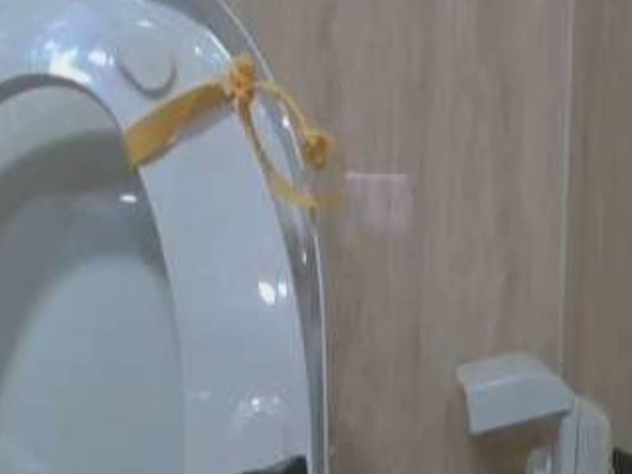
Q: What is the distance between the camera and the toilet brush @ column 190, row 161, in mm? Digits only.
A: Not in frame
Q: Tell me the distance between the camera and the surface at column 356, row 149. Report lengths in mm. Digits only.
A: 781
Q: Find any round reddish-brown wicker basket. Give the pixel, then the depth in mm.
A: Can't see any round reddish-brown wicker basket
